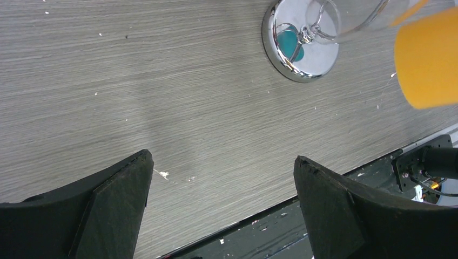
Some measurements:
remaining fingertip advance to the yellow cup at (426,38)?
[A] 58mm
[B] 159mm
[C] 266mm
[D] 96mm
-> [D] 96mm
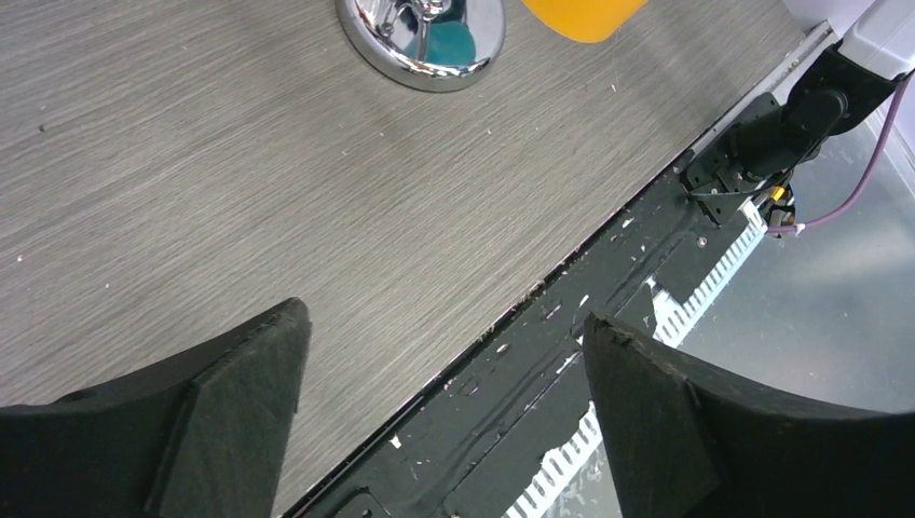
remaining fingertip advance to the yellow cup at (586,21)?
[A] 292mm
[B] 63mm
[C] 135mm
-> [C] 135mm
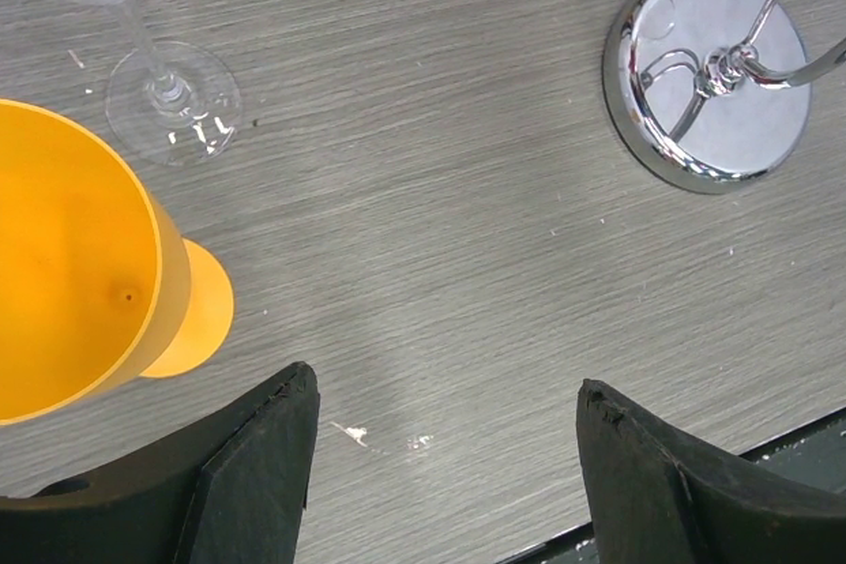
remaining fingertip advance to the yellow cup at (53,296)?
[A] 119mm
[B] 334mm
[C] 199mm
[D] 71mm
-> [D] 71mm
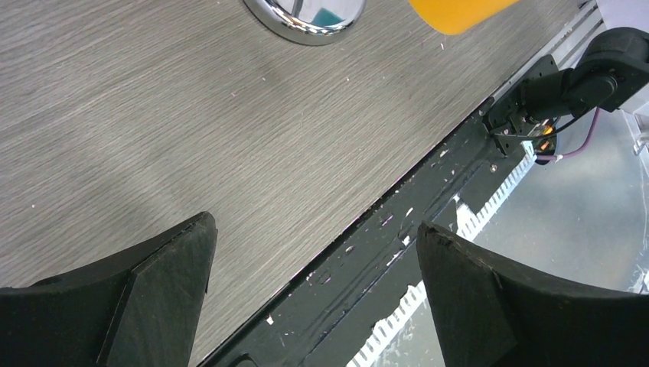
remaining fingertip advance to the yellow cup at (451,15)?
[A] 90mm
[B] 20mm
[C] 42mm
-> [A] 90mm
